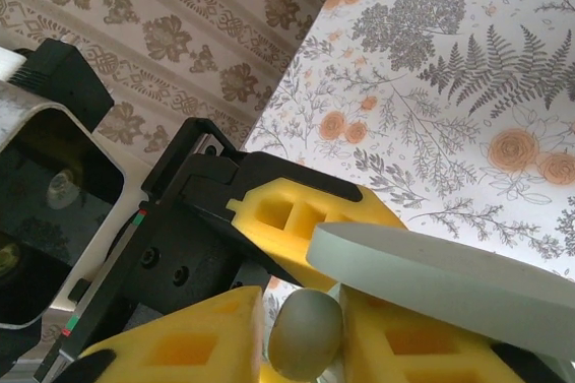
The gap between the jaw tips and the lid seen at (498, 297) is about 0.047 m.
